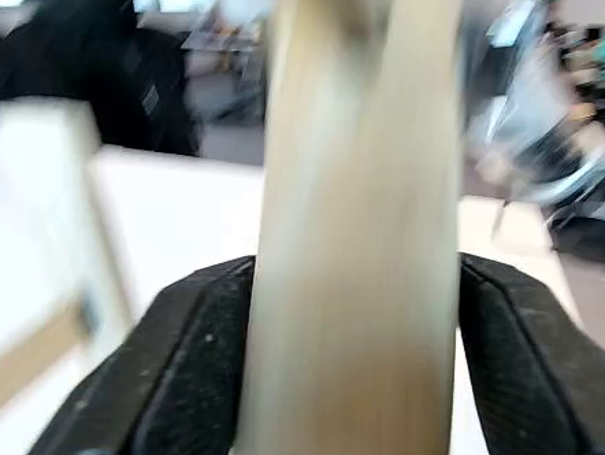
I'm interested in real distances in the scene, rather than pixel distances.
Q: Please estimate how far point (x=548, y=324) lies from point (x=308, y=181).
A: roughly 4.7 cm
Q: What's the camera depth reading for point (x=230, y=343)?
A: roughly 7.6 cm
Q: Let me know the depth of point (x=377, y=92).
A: roughly 7.5 cm
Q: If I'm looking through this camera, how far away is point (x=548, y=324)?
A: roughly 6.0 cm
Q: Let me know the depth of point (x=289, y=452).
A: roughly 7.4 cm
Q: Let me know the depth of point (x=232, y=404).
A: roughly 7.4 cm
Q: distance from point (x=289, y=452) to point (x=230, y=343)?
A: roughly 2.2 cm
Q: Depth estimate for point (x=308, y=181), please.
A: roughly 7.9 cm
